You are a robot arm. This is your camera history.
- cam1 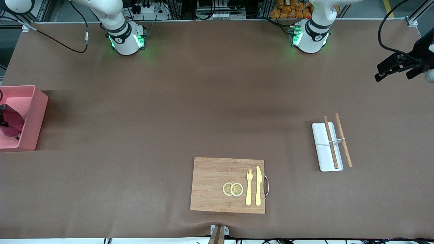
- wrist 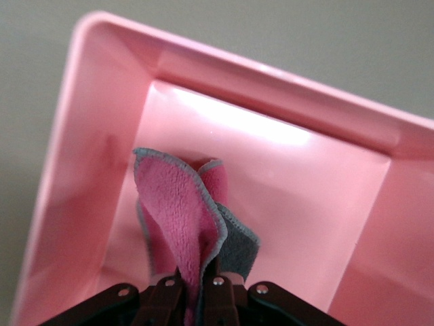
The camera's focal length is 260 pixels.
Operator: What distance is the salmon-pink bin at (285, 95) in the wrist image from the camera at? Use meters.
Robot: 0.161 meters
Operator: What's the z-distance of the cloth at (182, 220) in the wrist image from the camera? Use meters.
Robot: 0.134 meters
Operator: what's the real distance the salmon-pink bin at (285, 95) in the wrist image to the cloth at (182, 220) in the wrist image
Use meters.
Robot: 0.097 meters
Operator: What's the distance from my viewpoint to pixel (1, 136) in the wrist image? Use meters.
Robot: 0.235 meters
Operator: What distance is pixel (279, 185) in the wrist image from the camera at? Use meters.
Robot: 0.235 meters
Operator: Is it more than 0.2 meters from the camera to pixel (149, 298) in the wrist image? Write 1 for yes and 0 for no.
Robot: 0
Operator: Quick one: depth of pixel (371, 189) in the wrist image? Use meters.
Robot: 0.234 meters
